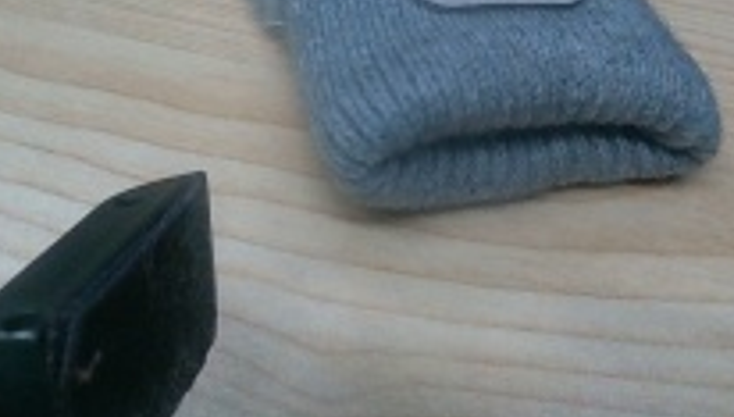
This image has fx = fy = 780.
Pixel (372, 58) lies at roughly 13.9 cm from the camera.
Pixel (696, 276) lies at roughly 14.9 cm from the camera.
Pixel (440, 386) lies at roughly 13.2 cm from the camera.
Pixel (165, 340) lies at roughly 8.4 cm from the camera.
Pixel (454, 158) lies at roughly 14.4 cm from the camera.
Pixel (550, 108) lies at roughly 14.0 cm from the camera.
